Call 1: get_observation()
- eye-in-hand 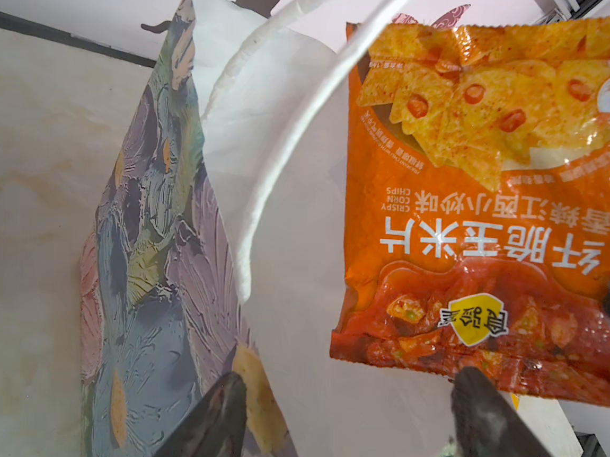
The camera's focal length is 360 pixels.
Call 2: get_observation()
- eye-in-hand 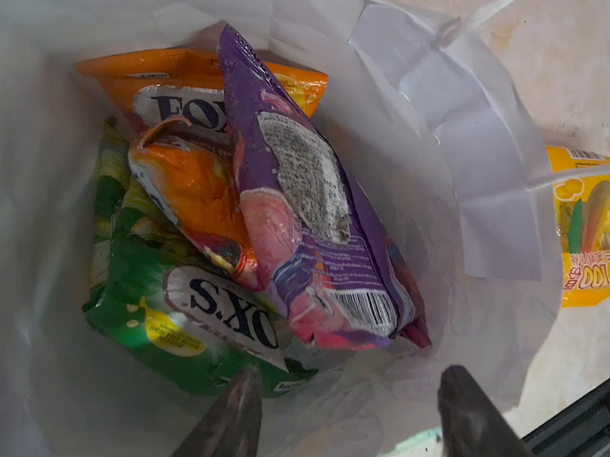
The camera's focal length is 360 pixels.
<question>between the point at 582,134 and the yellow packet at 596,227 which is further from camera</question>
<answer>the point at 582,134</answer>
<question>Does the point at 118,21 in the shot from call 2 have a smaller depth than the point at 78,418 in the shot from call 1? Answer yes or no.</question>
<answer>yes</answer>
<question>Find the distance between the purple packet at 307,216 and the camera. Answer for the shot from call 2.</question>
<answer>around 14.2 cm</answer>
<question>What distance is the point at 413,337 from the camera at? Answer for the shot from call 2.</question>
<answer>around 17.9 cm</answer>
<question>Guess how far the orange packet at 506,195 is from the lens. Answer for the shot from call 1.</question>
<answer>around 13.2 cm</answer>
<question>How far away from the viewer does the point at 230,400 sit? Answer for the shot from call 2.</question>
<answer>around 8.5 cm</answer>
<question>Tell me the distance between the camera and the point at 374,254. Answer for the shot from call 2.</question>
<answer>around 16.5 cm</answer>
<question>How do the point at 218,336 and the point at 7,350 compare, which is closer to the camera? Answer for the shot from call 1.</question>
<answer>the point at 218,336</answer>
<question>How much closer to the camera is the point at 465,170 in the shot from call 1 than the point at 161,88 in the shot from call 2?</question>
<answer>8.0 cm</answer>
